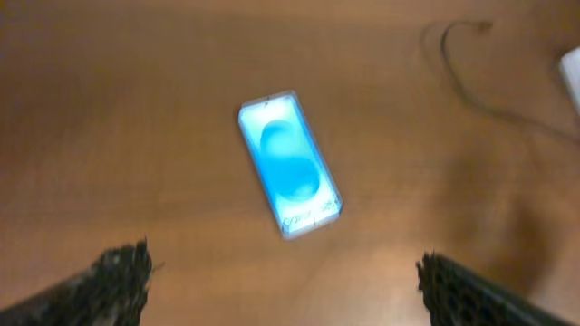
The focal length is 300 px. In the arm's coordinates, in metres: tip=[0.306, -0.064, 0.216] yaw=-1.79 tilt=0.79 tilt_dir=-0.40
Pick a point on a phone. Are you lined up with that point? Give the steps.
Phone: at (303, 196)
Where the gripper would land if it went straight down: (247, 261)
Offset right in the image ≈ 0.058 m
Offset up in the image ≈ 0.072 m
Image right, in the arm's axes = (cos(yaw), sin(yaw)) = (cos(-1.79), sin(-1.79)) = (-0.217, -0.976)
Image up, in the arm's axes = (-sin(yaw), cos(yaw)) = (0.976, -0.217)
Move = offset right × image right + offset up × image up = 0.058 × (-0.217, -0.976) + 0.072 × (0.976, -0.217) = (0.058, -0.072) m
New position = tip + move = (0.306, -0.064) + (0.058, -0.072) = (0.364, -0.136) m
Length of the move = √(0.058² + (-0.072)²) = 0.092 m
Lined up (within 0.02 m)? 0.092 ≥ 0.02, so no
